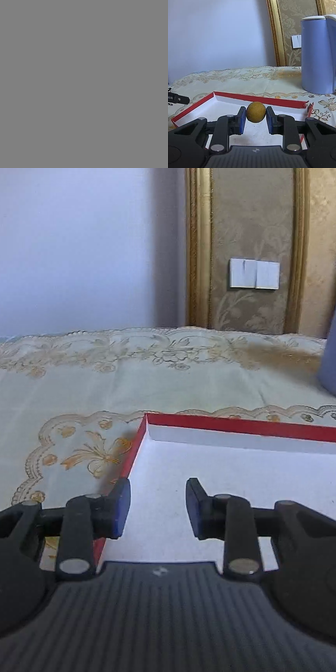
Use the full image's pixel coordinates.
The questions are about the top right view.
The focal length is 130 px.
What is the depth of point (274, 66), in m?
1.03
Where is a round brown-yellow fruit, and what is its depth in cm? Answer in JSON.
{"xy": [256, 112], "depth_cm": 12.6}
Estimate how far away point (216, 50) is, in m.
1.05
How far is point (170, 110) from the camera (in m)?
0.41
